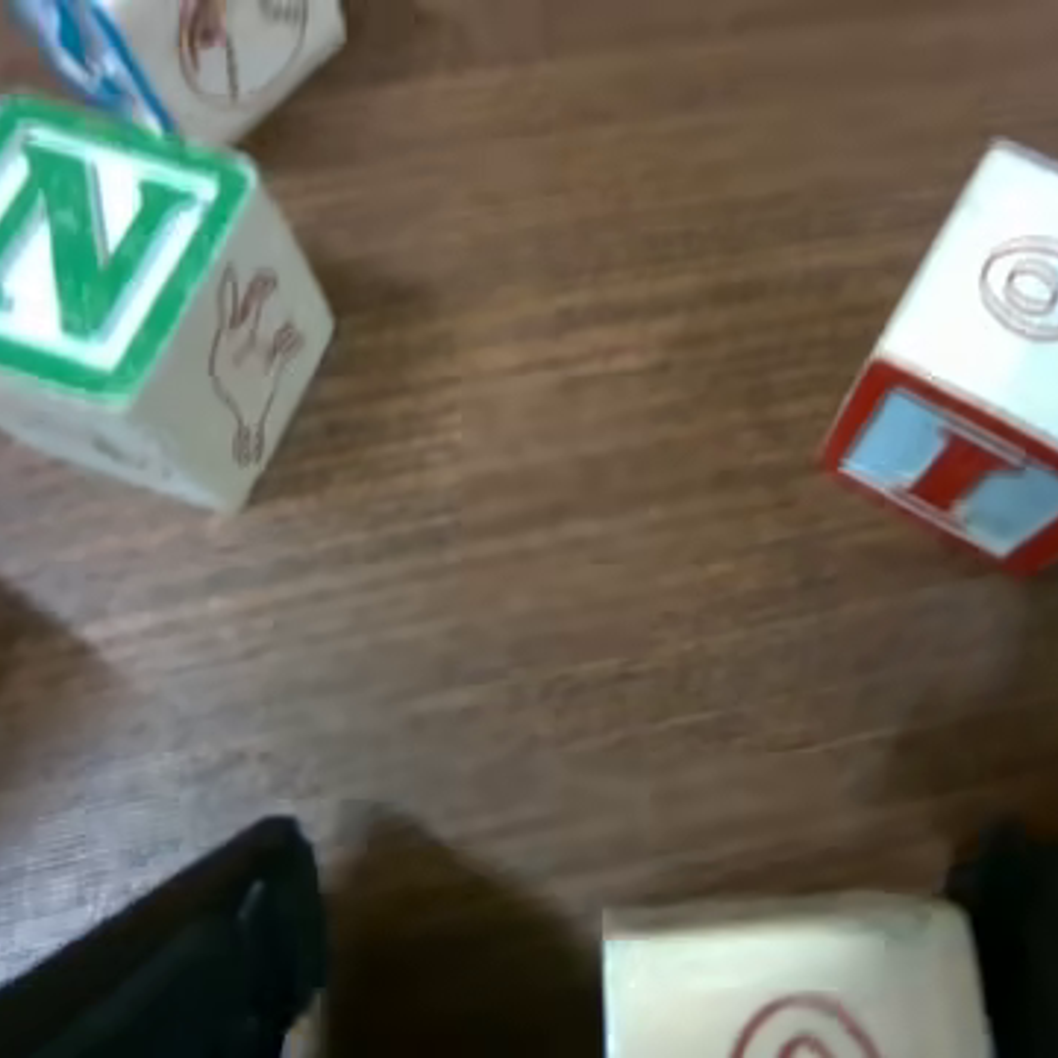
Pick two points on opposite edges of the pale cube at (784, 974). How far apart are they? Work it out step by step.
Real size ≈ 3.0 cm
Opposite edges: (603, 974), (980, 974)
Apparent size = 980 - 603 = 377 px
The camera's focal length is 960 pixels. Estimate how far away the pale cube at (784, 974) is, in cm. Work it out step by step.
Depth = focal length · real size / apparent size = 960 · 3.0 / 377 = 7.6 cm
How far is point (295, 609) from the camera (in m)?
0.114
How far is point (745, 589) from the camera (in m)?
0.117
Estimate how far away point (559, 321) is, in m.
0.127
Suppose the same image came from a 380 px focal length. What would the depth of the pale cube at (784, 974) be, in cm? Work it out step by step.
Depth = focal length · real size / apparent size = 380 · 3.0 / 377 = 3.0 cm
